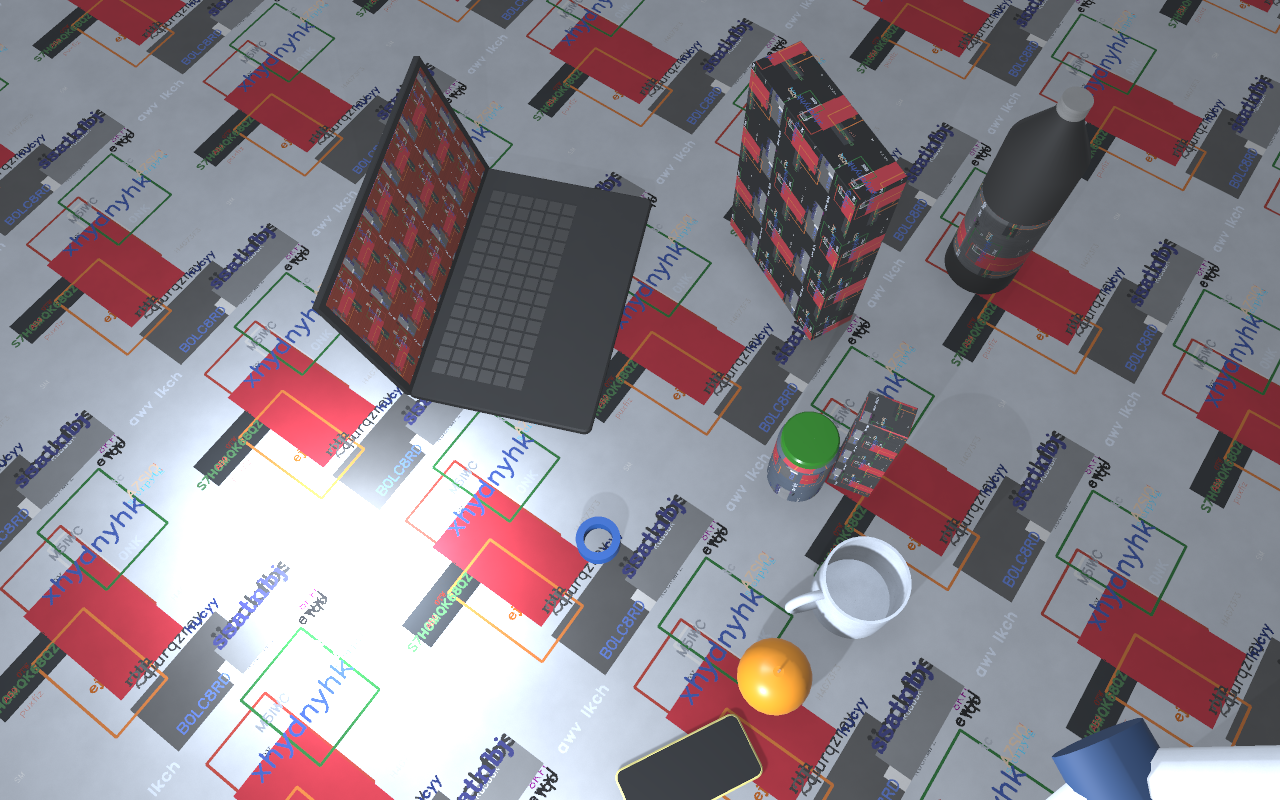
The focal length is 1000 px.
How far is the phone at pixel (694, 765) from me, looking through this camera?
101.7 cm.
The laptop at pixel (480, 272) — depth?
123.8 cm.
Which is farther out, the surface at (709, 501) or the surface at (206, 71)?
The surface at (206, 71).
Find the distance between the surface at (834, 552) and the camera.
101.9 cm.
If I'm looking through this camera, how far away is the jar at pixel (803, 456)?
102.1 cm.
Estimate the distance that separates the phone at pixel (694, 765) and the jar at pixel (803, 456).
33.4 cm.
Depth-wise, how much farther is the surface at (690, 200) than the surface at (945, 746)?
26.1 cm.
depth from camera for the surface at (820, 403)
117.9 cm.
